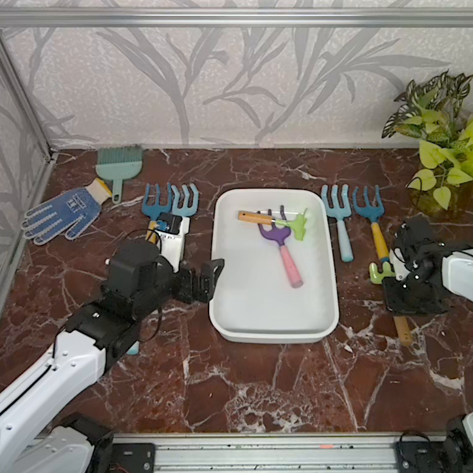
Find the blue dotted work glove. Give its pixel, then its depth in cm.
(71, 209), 109.7 cm
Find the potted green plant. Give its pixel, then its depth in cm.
(459, 150), 90.8 cm
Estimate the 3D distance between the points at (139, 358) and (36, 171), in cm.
64.1
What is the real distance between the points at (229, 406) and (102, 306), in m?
0.340
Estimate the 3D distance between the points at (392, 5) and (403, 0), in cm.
2.5
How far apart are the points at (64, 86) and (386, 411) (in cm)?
100.9
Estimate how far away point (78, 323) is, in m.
0.586
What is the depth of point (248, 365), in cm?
86.5
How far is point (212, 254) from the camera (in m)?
0.937
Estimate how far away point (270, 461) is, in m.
0.765
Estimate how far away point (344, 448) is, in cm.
78.1
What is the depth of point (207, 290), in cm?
72.4
